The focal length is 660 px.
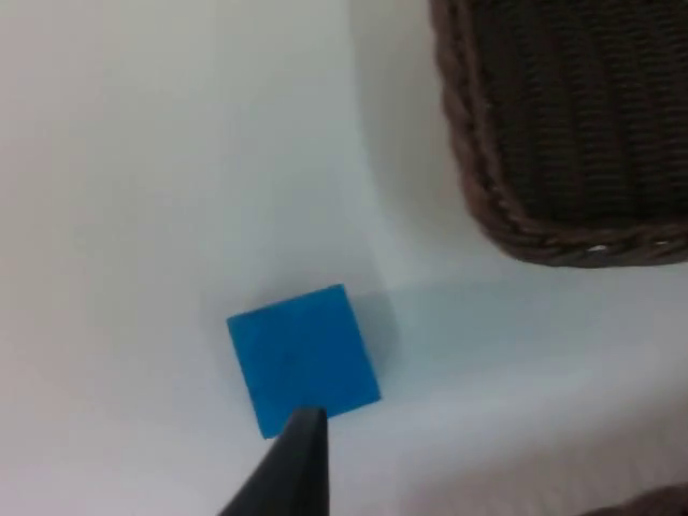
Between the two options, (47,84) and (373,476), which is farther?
(47,84)

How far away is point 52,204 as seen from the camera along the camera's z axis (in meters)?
0.309

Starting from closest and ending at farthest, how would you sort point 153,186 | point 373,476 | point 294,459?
point 294,459 < point 373,476 < point 153,186

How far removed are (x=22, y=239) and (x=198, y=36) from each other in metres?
0.133

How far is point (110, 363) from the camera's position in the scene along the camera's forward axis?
0.966 ft

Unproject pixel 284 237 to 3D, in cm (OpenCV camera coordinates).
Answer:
(-3.1, -1.6, 31.8)

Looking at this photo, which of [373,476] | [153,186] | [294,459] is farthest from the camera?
[153,186]

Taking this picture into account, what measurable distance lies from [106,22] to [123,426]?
0.657ft

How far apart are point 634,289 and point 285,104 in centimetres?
19.8

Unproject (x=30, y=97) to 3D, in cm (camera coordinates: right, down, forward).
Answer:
(-15.3, -8.4, 32.1)

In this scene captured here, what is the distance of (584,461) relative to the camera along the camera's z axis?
308mm

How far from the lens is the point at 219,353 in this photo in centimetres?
30.1

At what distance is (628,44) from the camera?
0.348 meters

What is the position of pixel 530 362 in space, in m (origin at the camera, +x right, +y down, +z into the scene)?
(0.087, 0.044, 0.315)

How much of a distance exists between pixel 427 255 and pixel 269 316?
0.322 ft

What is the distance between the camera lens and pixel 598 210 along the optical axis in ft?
1.054

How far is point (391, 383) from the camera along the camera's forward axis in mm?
306

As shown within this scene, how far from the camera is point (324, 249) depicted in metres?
0.318

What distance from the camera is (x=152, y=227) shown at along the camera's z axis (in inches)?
12.27

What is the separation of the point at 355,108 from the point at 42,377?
0.195m

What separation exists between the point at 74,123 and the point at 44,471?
161mm

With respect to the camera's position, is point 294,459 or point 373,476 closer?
point 294,459

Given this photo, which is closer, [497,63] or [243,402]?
[243,402]
